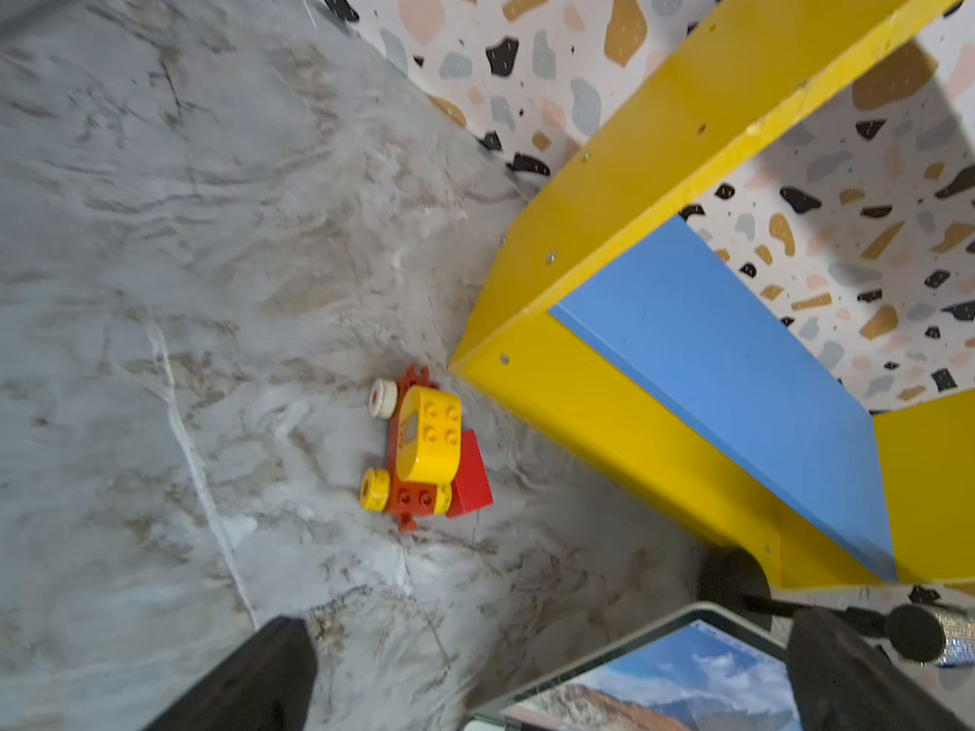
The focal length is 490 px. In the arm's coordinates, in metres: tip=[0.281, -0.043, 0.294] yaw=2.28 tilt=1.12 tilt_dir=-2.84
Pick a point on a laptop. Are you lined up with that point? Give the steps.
Laptop: at (675, 706)
Where the gripper would land if lowered vertically: (250, 649)
Gap right in the picture ≈ 0.234 m
Gap up in the picture ≈ -0.032 m
Picture right, in the arm's axes = (cos(yaw), sin(yaw)) = (cos(2.28), sin(2.28)) = (-0.651, 0.759)
Picture up, in the arm's axes = (-sin(yaw), cos(yaw)) = (-0.759, -0.651)
Move = gap right × picture right + gap up × picture up = 0.234 × (-0.651, 0.759) + (-0.032) × (-0.759, -0.651) = (-0.128, 0.198) m
New position = tip + move = (0.281, -0.043) + (-0.128, 0.198) = (0.153, 0.155) m
Length of the move = √((-0.128)² + 0.198²) = 0.236 m
Lined up (within 0.02 m)? 0.236 ≥ 0.02, so no
